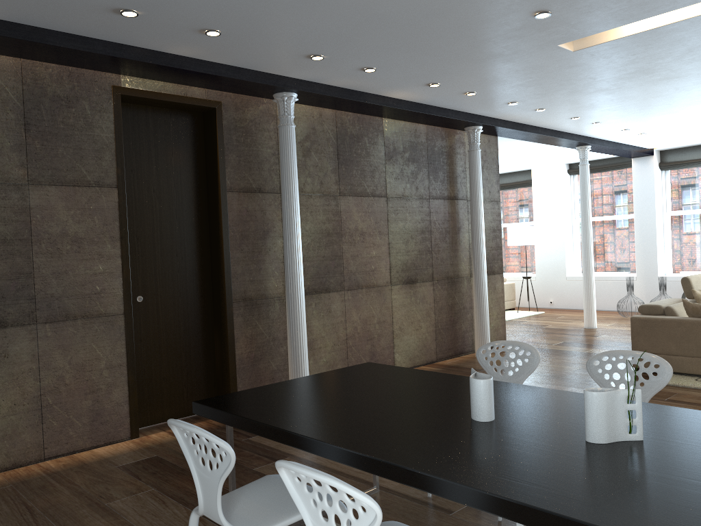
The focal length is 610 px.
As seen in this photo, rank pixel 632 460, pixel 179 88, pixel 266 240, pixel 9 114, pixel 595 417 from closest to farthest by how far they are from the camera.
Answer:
pixel 632 460 < pixel 595 417 < pixel 9 114 < pixel 179 88 < pixel 266 240

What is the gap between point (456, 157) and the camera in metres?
7.79

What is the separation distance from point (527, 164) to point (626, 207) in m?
2.07

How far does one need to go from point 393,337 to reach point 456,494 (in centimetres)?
516

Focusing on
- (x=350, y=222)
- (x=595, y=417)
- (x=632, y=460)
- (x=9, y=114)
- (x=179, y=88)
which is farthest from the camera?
(x=350, y=222)

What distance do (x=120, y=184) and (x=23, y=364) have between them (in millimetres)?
1518

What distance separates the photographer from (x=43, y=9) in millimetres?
3754

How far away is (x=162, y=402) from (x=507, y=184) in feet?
33.6

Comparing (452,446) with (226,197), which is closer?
(452,446)

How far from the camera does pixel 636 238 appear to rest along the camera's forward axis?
1139 centimetres

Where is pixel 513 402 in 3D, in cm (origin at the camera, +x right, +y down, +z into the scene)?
(70, 60, 263)

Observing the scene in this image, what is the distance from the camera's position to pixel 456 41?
470 centimetres

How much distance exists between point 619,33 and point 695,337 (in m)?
3.05

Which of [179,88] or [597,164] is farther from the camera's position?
[597,164]

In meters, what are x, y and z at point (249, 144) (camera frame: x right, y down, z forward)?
(-0.94, -1.10, 5.64)

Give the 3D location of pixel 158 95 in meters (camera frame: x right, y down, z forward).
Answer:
(-1.59, -1.39, 5.04)

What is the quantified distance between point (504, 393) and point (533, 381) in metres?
3.62

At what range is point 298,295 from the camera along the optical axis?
5.62 m

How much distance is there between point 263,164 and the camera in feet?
18.8

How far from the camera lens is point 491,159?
831 cm

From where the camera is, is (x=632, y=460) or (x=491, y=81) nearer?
(x=632, y=460)

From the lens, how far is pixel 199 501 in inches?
90.3

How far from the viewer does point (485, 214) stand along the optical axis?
8189 mm
